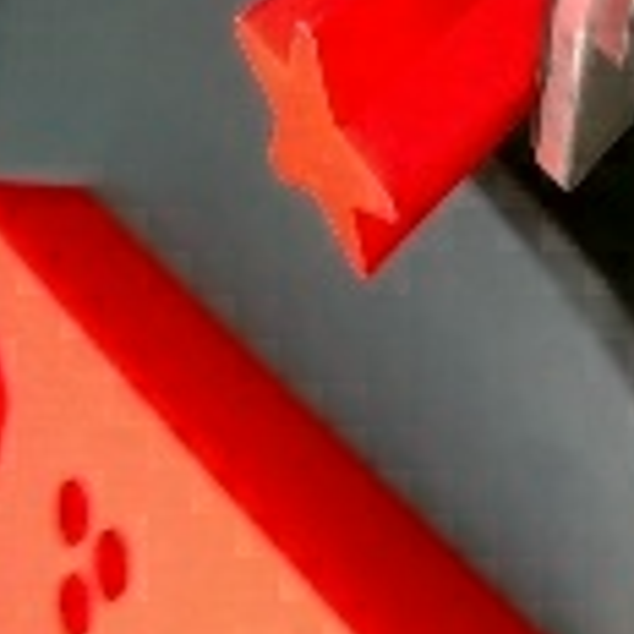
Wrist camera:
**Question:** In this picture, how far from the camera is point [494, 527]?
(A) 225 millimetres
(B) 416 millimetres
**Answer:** A

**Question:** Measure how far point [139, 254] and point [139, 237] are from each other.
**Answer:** 9 millimetres.

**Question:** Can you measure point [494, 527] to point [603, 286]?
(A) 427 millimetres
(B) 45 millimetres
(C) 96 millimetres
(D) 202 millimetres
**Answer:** C

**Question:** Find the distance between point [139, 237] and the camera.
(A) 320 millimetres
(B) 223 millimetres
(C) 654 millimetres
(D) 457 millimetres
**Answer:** A

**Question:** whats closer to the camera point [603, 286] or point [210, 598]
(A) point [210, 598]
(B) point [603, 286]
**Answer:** B

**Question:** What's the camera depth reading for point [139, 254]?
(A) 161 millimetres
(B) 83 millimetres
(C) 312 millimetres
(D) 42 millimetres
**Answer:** C

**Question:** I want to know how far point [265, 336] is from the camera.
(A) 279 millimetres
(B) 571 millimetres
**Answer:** A

